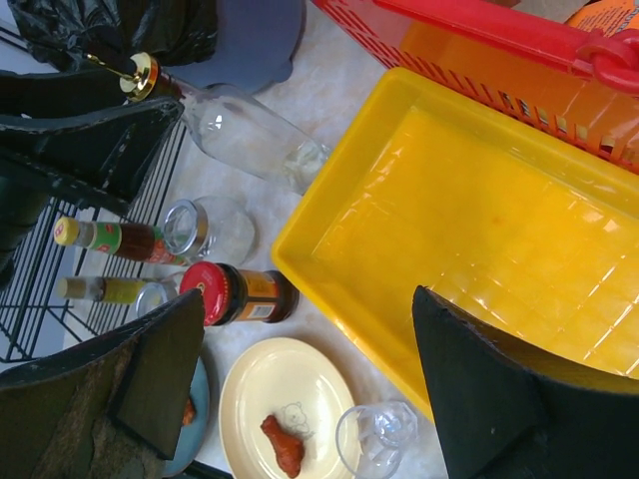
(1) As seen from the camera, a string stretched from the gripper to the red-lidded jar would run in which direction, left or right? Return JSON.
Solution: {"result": "left"}
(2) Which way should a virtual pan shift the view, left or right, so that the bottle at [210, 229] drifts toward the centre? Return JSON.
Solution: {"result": "left"}
